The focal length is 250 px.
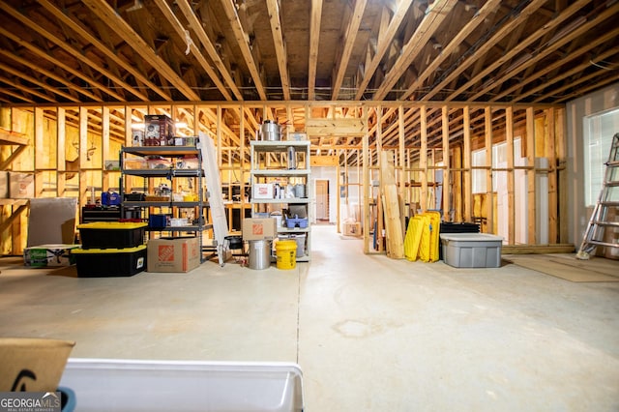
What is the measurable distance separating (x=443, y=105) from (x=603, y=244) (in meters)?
3.65

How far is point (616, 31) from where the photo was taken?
345 cm

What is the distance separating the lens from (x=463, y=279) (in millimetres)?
3389

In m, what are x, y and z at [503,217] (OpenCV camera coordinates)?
(4.97, 0.28, 6.53)

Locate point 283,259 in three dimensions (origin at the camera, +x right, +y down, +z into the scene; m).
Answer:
(-0.41, 0.85, 4.05)

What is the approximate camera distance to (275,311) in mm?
2391

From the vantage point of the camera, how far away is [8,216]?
5285 mm

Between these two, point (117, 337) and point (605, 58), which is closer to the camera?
point (117, 337)

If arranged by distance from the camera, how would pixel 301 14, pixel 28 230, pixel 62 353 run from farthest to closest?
pixel 28 230
pixel 301 14
pixel 62 353

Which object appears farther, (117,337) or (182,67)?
(182,67)

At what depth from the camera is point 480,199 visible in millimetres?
7922

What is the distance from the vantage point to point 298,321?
86.4 inches

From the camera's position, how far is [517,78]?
194 inches

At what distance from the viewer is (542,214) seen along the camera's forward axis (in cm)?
569

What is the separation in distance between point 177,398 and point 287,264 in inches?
137

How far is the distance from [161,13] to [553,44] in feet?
19.2

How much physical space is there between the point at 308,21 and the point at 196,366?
15.6ft

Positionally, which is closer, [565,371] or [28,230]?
[565,371]

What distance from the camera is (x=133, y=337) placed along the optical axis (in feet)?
6.28

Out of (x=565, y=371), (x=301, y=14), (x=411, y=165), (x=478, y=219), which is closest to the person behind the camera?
(x=565, y=371)

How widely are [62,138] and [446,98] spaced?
8249 mm

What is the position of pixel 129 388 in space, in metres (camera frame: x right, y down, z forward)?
(-0.43, 0.44, 0.61)

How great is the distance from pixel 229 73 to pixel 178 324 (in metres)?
4.16
